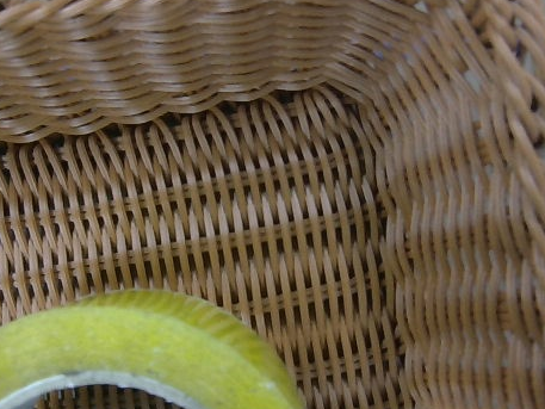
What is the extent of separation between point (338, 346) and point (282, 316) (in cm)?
2.3

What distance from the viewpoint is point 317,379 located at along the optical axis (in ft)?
0.648

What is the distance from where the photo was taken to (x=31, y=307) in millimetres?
196

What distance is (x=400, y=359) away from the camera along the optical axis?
200mm

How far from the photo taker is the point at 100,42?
154 mm

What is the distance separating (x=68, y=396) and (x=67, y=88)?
0.108 metres

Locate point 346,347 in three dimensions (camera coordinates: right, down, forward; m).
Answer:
(0.026, 0.050, 0.196)

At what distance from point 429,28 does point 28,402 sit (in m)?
0.145

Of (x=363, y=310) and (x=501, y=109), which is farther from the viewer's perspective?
(x=363, y=310)

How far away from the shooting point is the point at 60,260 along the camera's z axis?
0.195 m

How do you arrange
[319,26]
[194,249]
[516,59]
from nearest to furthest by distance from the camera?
[516,59] → [319,26] → [194,249]

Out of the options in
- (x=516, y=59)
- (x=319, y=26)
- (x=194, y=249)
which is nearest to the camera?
(x=516, y=59)

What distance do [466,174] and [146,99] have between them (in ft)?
0.341

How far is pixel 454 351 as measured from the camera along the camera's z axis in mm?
176

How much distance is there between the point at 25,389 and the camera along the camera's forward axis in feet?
0.417

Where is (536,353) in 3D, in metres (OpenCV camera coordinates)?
(0.069, 0.039, 0.149)

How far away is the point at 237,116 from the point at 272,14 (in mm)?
47

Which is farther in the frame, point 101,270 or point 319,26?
point 101,270

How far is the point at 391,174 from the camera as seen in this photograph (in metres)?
0.188

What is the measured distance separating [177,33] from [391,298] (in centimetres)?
11.5

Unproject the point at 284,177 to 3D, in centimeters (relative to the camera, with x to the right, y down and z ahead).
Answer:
(0.4, -1.0, 19.6)

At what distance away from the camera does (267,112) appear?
7.68 inches
